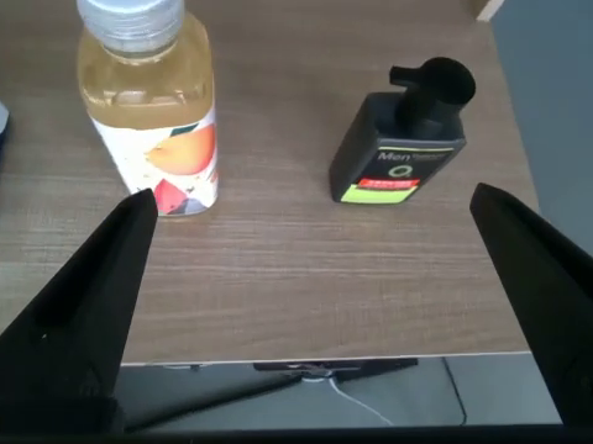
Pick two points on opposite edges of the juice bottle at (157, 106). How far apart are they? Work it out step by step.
Real span ~ 5.7 cm
Edges: (87, 109), (214, 104)
Span in the image = sqrt((214 - 87)**2 + (109 - 104)**2) = 127 px
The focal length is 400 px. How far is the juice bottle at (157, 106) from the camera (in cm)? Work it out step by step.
Depth = focal length * real span / span in the image = 400 * 5.7 / 127 = 18.0 cm
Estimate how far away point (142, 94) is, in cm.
17.0
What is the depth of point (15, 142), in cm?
29.8
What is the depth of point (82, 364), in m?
0.073
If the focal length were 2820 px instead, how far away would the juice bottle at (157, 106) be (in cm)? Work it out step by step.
Depth = focal length * real span / span in the image = 2820 * 5.7 / 127 = 126.6 cm
